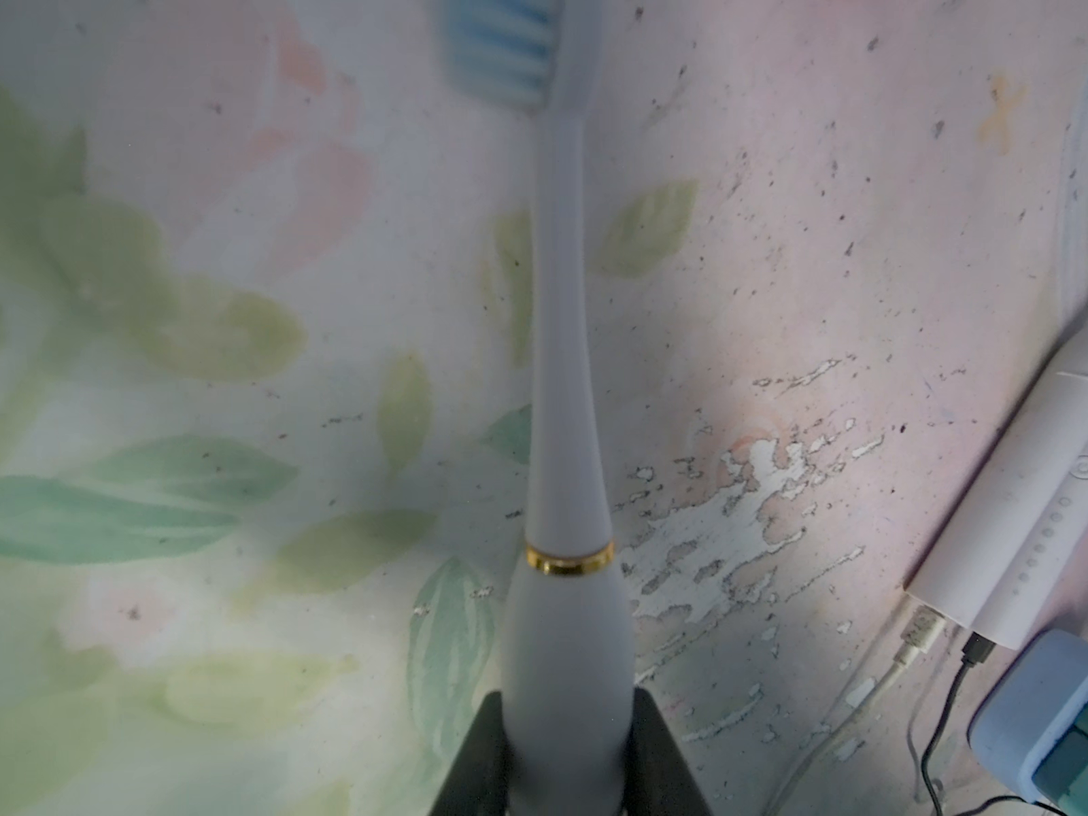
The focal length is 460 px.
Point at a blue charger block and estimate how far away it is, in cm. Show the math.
Pixel: (1054, 678)
Opposite edges: (995, 777), (1078, 638)
Apparent size = sqrt((1078 - 995)^2 + (777 - 638)^2) = 162 px
Physical size: about 9.8 cm
Distance from the camera = focal length * physical size / apparent size = 460 * 9.8 / 162 = 27.8 cm
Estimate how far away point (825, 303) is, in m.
0.140
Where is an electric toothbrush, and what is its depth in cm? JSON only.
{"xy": [519, 46], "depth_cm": 8.9}
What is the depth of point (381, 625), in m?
0.113
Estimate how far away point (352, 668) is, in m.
0.114
